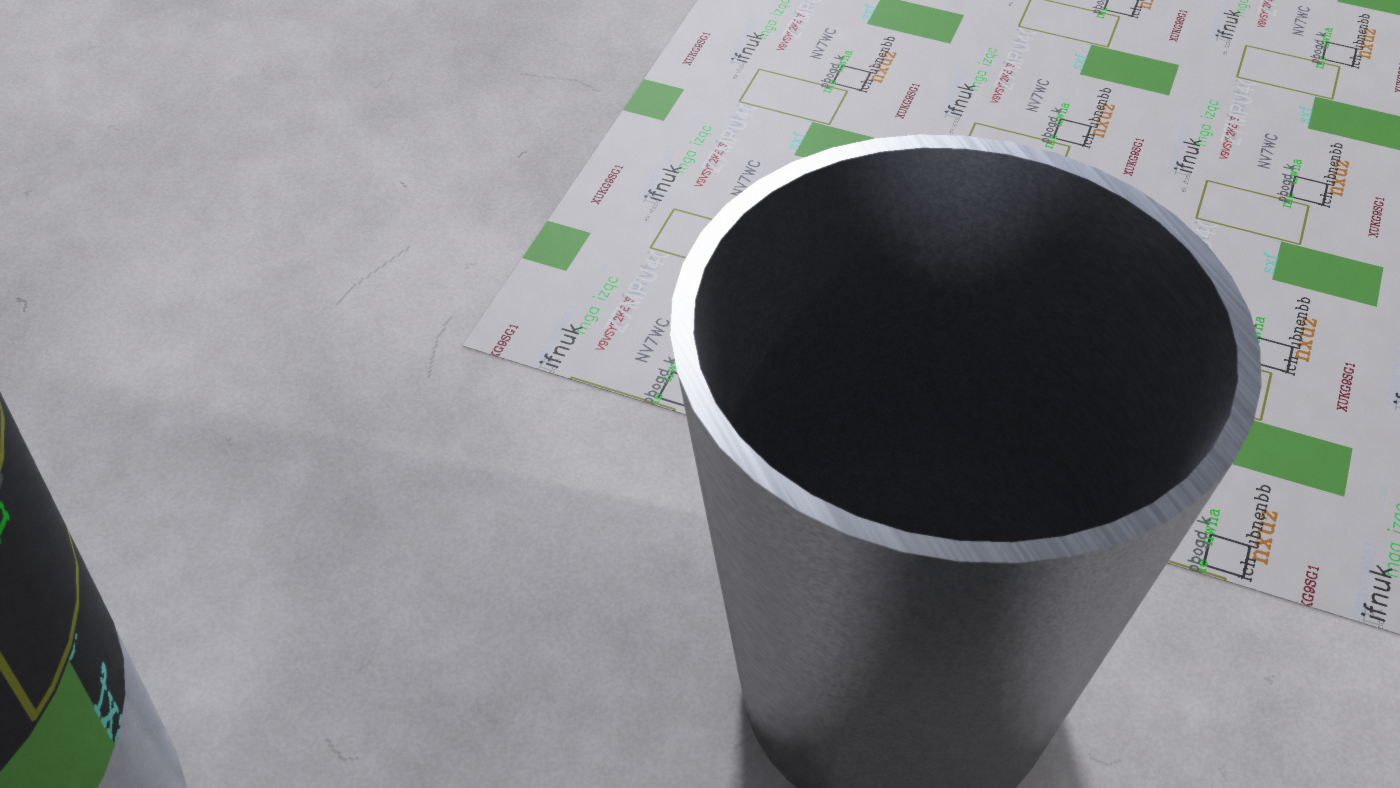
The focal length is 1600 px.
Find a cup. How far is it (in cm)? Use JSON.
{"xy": [952, 417], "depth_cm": 27.3}
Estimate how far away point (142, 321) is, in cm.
34.2
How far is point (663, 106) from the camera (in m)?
0.390
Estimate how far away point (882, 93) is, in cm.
39.4
